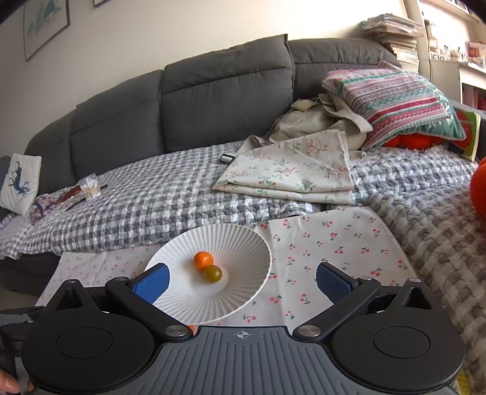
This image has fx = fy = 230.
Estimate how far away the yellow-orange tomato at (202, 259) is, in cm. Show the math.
True size ≈ 3.3 cm
Endpoints: (194, 264), (211, 255)
Apparent size = √((211 - 194)² + (264 - 255)²) = 19 px
Distance from the camera = focal length · true size / apparent size = 230 · 3.3 / 19 = 39.9 cm
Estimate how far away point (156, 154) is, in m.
0.940
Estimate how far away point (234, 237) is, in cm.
40.3
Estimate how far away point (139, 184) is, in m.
0.651
